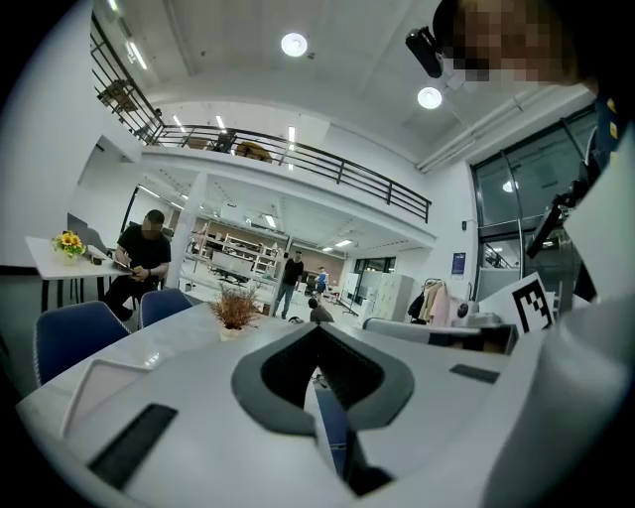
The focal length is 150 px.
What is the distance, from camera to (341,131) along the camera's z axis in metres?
3.311

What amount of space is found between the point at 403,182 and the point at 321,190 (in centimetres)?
237.6

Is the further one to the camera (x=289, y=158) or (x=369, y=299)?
(x=369, y=299)

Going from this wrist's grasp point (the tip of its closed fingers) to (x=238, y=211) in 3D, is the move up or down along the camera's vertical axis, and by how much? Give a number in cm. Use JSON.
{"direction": "up", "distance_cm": 76.7}

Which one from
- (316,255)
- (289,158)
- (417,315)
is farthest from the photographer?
(316,255)

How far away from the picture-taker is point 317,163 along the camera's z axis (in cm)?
298.8

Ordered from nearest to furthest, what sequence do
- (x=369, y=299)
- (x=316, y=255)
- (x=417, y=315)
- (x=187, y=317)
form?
(x=187, y=317) < (x=417, y=315) < (x=369, y=299) < (x=316, y=255)

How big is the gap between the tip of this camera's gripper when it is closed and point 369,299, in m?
5.070

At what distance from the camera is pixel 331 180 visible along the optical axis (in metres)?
2.999

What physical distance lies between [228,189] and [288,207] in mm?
1734

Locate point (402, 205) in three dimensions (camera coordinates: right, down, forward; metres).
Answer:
(2.069, -1.112, 3.250)

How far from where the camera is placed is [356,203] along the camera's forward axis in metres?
2.816

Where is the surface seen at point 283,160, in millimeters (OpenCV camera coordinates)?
(-688, -1906, 2797)

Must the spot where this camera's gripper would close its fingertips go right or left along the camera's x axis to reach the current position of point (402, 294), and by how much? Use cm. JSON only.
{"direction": "right", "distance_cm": 213.0}

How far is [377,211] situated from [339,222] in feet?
4.262

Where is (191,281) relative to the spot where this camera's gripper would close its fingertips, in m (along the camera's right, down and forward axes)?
(-2.287, 0.487, 2.156)

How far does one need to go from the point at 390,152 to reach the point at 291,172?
2987mm

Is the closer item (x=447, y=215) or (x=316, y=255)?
(x=447, y=215)

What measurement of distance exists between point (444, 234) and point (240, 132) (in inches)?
207.23

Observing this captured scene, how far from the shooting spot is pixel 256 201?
13.315 feet

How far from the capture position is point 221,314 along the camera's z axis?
20.08 inches

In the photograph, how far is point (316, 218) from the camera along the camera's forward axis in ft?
13.712

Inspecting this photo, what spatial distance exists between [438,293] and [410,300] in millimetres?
1251

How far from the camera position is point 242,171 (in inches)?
97.26

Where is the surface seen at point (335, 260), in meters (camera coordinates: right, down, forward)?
(0.802, 0.353, 6.151)

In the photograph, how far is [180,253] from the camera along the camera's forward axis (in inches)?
84.20

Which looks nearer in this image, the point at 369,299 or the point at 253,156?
the point at 253,156
